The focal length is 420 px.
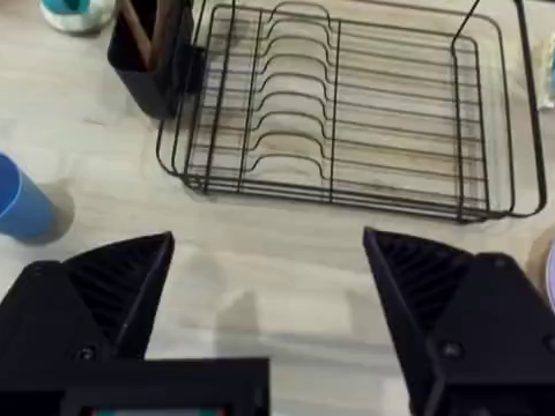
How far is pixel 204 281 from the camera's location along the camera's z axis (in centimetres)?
47.4

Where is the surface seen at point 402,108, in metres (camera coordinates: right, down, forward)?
(0.166, -0.133, 0.566)

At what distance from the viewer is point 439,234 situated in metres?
0.516

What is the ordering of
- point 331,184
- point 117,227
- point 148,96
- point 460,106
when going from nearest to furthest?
point 148,96 < point 117,227 < point 331,184 < point 460,106

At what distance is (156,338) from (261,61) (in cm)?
37.3

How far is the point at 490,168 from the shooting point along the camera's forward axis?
55.0 centimetres

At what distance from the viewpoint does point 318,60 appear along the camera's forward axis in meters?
0.576

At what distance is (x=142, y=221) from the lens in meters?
0.488

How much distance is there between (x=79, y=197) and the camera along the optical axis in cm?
48.9

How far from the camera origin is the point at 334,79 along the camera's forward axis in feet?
1.868

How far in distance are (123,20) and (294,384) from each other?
42.0cm

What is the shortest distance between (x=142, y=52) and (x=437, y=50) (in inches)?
15.92

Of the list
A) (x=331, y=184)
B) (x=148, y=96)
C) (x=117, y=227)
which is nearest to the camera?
(x=148, y=96)

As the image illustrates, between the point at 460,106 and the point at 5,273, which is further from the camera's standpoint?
the point at 460,106

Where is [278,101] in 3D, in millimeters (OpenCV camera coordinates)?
(0, -140, 551)

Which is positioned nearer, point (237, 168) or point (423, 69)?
point (237, 168)

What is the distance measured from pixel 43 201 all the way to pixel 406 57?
499 millimetres

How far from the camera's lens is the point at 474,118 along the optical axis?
22.44 inches

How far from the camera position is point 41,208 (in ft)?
1.445

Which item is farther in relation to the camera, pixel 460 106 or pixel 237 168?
pixel 460 106

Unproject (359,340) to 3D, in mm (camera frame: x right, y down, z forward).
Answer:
(89, 146, 472)

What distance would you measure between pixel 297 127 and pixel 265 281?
20.0cm

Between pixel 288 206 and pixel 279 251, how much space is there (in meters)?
0.056
